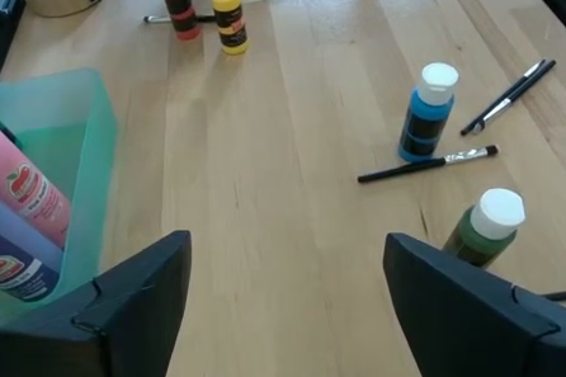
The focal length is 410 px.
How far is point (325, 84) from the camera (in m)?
0.47
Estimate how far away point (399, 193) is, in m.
0.38
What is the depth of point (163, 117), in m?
0.47
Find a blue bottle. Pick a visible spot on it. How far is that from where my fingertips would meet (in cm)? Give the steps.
Where the fingertips would meet: at (286, 249), depth ~ 11.0 cm
Blue bottle: at (427, 111), depth ~ 34.0 cm
Ahead = object depth - fingertip depth = 34.0 - 11.0 = 23.0 cm
Right of the fingertips ~ 13.8 cm
Down from the fingertips ~ -7.5 cm
Total distance = sqrt(ahead**2 + right**2 + down**2) = sqrt(23.0**2 + 13.8**2 + (-7.5)**2) = 27.9 cm
